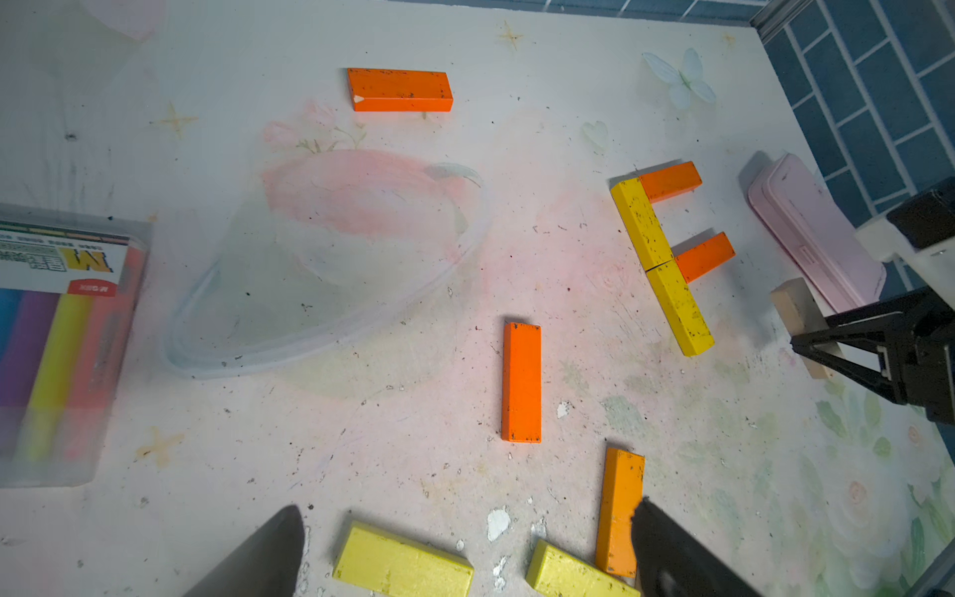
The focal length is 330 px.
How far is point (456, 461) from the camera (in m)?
0.255
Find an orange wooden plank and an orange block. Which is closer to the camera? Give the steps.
Orange wooden plank: at (711, 253), depth ~ 35.8 cm
Orange block: at (522, 337), depth ~ 27.6 cm
Comparison: 27.6 < 35.8
Closer: orange block
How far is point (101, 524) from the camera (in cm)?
19.3
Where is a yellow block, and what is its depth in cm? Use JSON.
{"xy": [694, 339], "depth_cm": 32.7}
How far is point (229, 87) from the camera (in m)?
0.266
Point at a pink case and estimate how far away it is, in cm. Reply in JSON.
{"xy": [794, 206], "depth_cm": 39.6}
